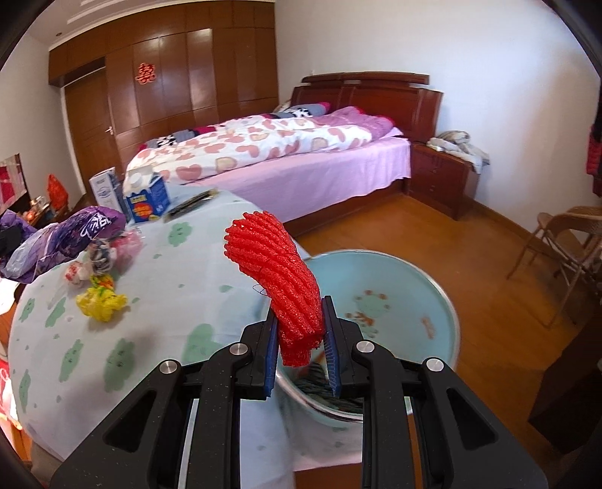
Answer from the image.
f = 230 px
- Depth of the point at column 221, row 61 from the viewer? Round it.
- 250 cm
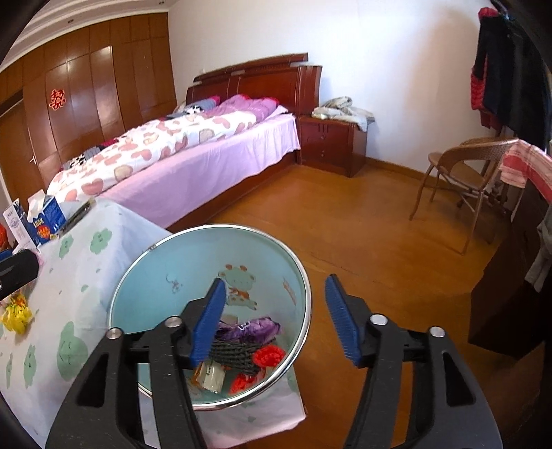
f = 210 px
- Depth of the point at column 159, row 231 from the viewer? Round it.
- 39 cm
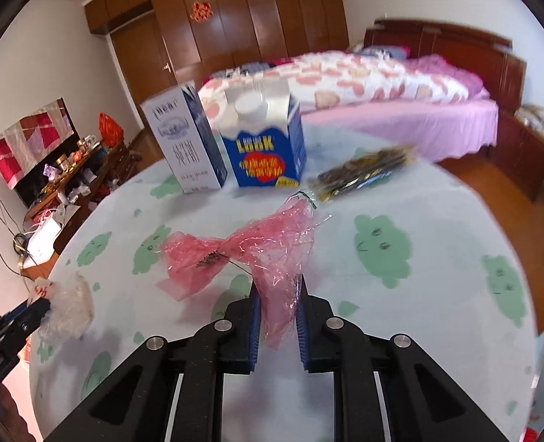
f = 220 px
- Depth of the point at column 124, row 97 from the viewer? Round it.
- 265 cm
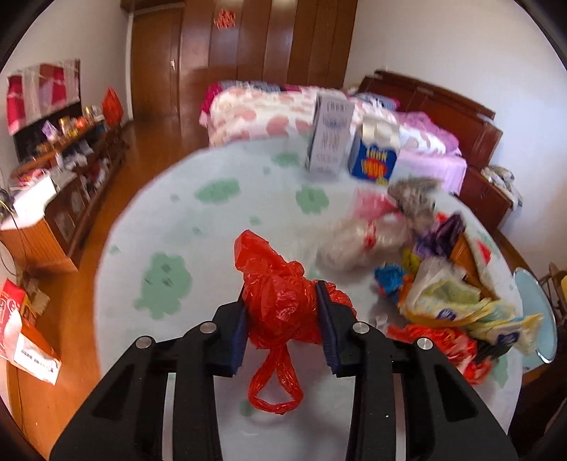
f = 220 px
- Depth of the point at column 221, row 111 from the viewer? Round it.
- 99 cm
